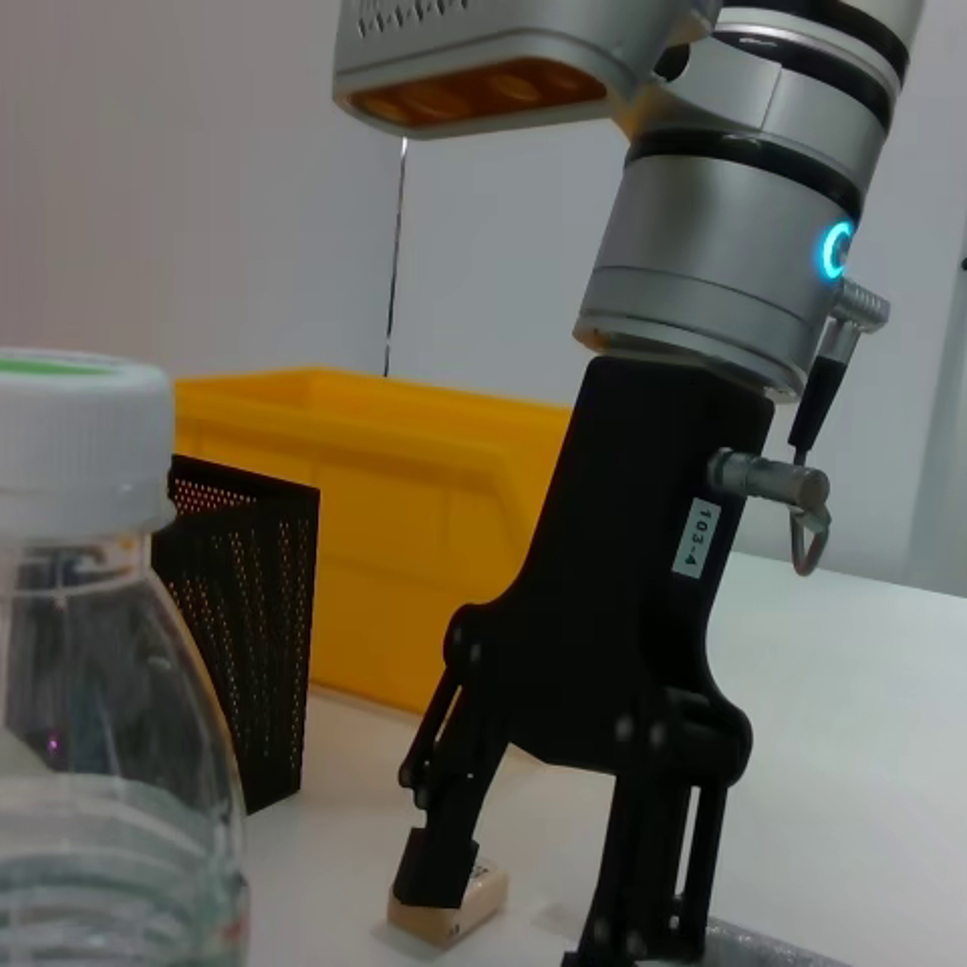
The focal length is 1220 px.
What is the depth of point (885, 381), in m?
0.83
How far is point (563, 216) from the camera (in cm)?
89.1
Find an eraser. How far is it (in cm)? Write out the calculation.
Location: (452, 919)
Opposite edges: (400, 930), (506, 887)
Size in the image = √((506 - 400)² + (930 - 887)²) = 114 px
Physical size ≈ 3.4 cm
Depth = focal length × physical size / size in the image = 1220 × 3.4 / 114 = 36.4 cm
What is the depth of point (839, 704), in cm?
58.1
